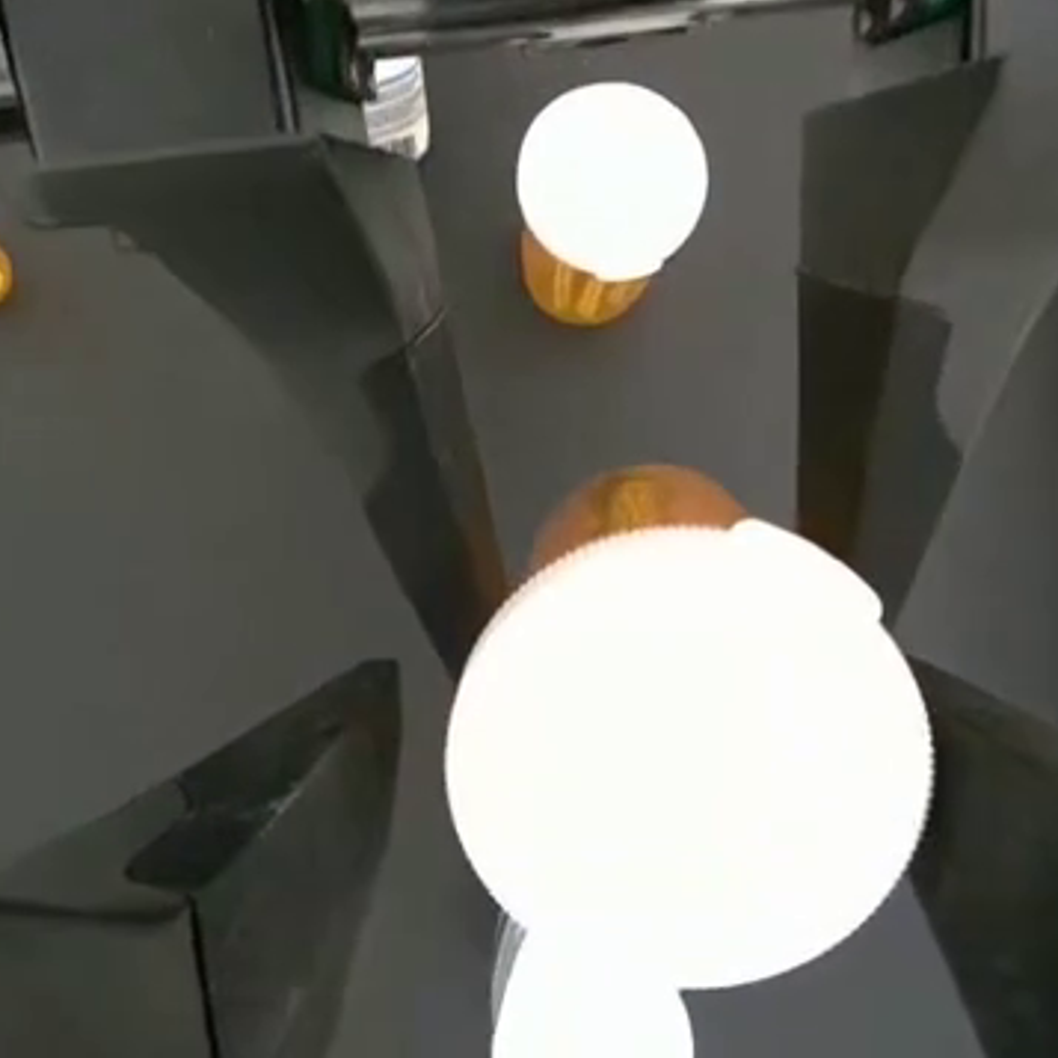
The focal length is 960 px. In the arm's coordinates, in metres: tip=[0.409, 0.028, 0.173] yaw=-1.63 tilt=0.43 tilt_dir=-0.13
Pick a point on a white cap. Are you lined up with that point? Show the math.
White cap: at (689, 745)
Where the gripper would land: (630, 692)
Gap right in the image ≈ 0.003 m
Gap up in the image ≈ -0.004 m
Image right, in the arm's axes = (cos(yaw), sin(yaw)) = (cos(-1.63), sin(-1.63)) = (-0.059, -0.998)
Image up, in the arm's axes = (-sin(yaw), cos(yaw)) = (0.998, -0.059)
Move = gap right · image right + gap up · image up = 0.003 · (-0.059, -0.998) + (-0.004) · (0.998, -0.059) = (-0.004, -0.003) m
Goal = tip + move = (0.409, 0.028) + (-0.004, -0.003) = (0.405, 0.025) m
Length of the move = √((-0.004)² + (-0.003)²) = 0.005 m
Lined up (within 0.02 m)? 0.005 < 0.02, so yes
